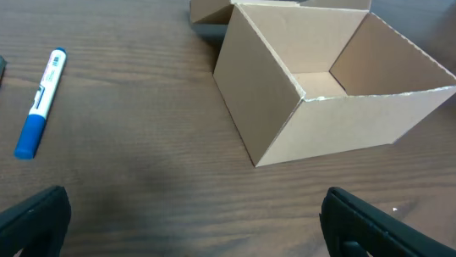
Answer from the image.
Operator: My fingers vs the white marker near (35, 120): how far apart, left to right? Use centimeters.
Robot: 13.8 centimeters to the left
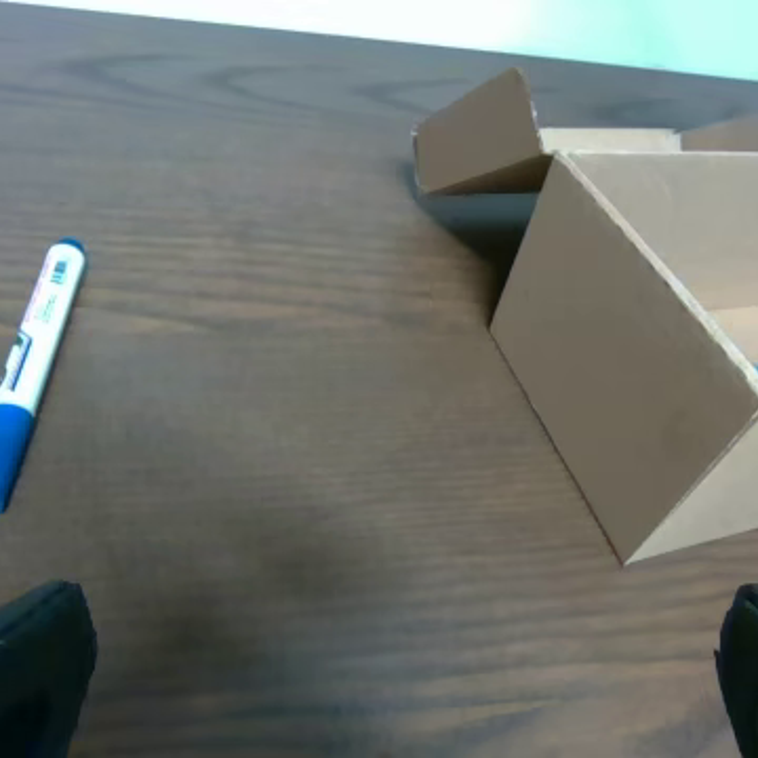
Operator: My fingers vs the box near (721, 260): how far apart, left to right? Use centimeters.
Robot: 17.6 centimeters to the right
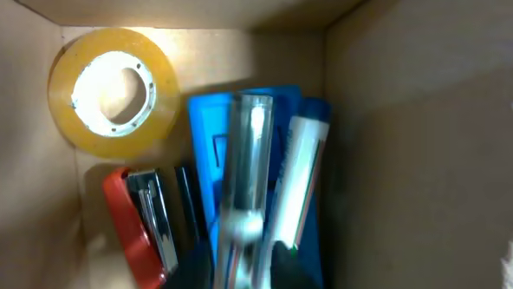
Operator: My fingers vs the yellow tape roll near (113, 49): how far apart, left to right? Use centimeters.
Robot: 5.3 centimeters to the left
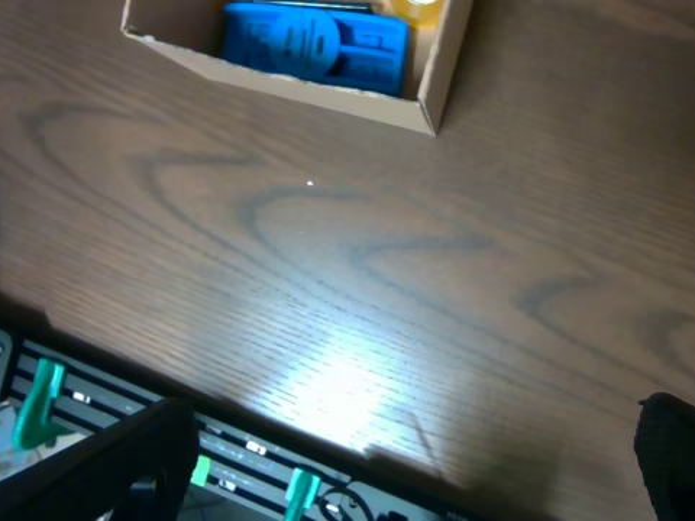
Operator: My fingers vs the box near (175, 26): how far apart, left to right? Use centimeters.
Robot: 16.2 centimeters to the left
